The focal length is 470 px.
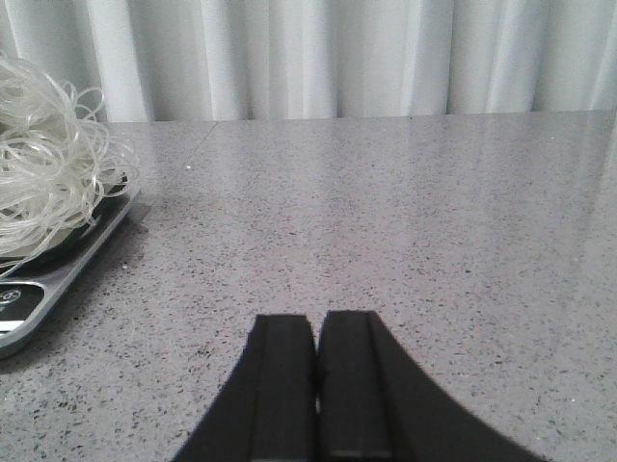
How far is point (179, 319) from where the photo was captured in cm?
26.8

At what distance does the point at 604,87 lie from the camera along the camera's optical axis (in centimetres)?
67.2

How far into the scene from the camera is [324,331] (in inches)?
3.93

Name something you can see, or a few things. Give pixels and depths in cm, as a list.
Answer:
- vermicelli (54, 168): 30.1 cm
- scale (58, 266): 27.8 cm

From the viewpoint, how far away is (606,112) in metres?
0.67

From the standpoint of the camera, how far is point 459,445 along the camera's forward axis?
6.4cm

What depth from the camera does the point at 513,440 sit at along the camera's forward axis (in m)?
0.19

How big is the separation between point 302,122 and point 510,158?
28.5 centimetres

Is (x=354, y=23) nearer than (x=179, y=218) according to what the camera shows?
No

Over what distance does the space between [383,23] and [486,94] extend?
0.590ft

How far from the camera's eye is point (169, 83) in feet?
2.27

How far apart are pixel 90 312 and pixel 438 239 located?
9.19 inches

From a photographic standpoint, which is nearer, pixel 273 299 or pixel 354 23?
pixel 273 299

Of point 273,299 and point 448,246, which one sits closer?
point 273,299

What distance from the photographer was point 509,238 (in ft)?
1.12

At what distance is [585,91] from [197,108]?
0.56 meters

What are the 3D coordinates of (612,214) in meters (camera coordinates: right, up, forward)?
(0.239, 0.004, 0.373)

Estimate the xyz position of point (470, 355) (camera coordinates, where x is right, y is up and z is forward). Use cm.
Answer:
(8.1, -6.7, 23.4)
